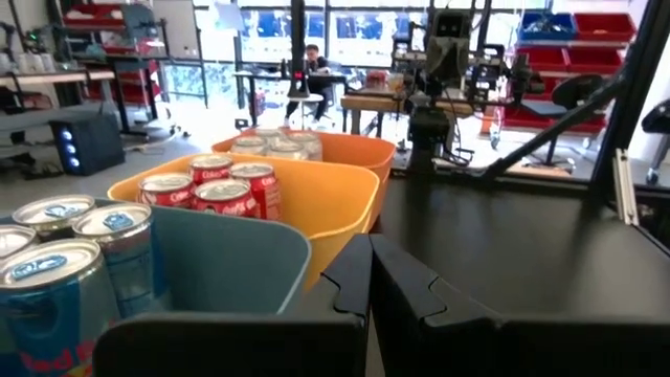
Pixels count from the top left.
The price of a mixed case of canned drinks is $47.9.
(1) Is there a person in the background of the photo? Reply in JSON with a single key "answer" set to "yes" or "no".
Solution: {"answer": "yes"}
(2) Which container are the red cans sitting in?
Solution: The yellow-orange bin
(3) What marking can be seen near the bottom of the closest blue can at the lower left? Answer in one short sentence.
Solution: It has red lettering that begins with "Red".
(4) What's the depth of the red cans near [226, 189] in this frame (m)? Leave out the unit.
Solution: 0.354
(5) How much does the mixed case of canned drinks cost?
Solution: $47.9
